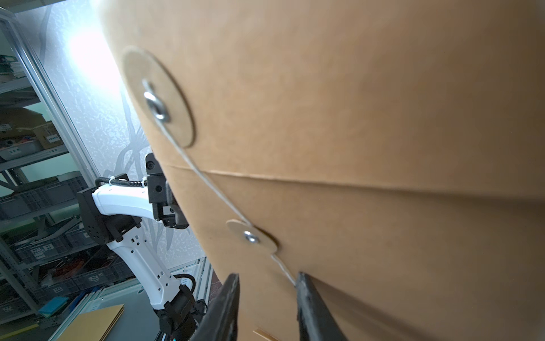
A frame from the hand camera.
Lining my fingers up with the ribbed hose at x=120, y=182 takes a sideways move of 28.9 cm to the left.
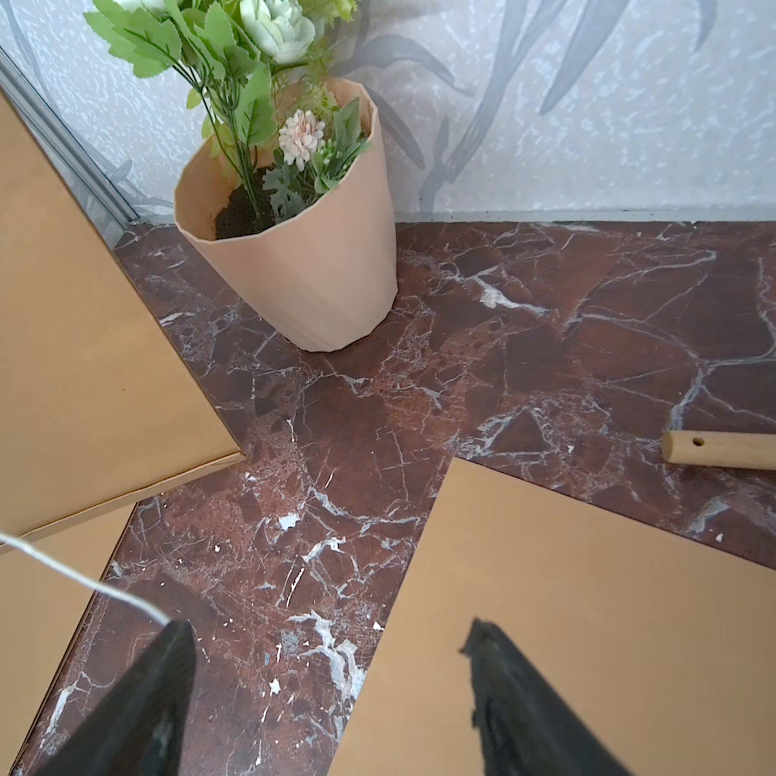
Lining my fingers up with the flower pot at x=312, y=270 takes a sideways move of 1.5 cm to the left.
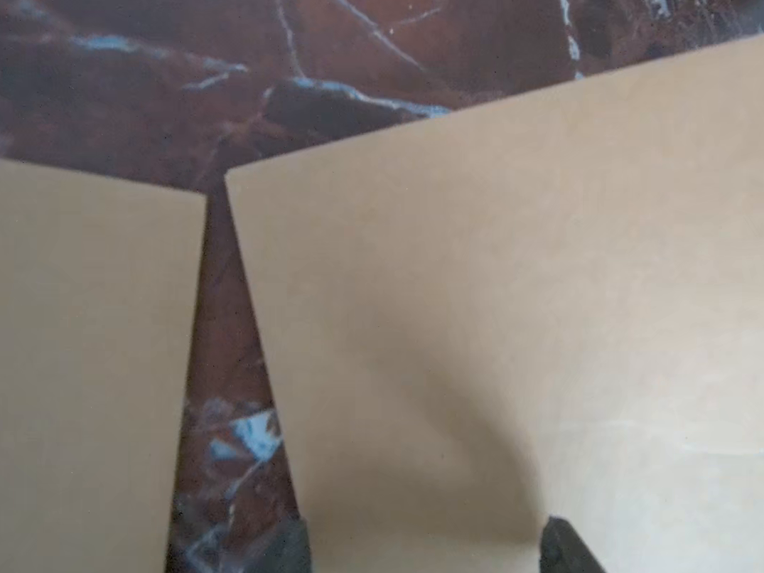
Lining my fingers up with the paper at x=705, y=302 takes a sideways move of 5.3 cm to the right.
